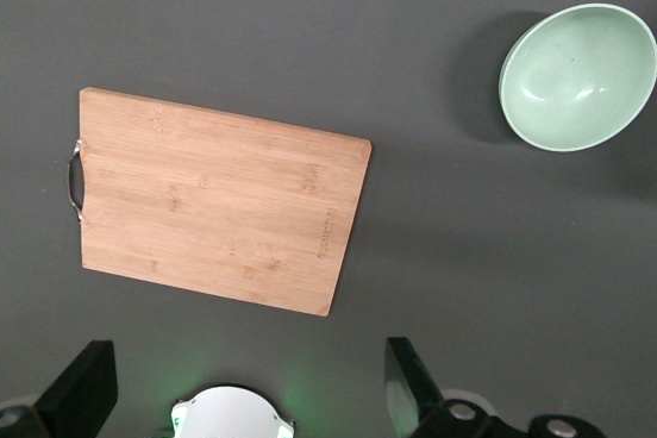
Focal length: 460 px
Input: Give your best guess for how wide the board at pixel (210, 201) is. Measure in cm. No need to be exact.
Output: roughly 33 cm
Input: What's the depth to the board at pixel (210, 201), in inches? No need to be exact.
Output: I'd say 22 in.
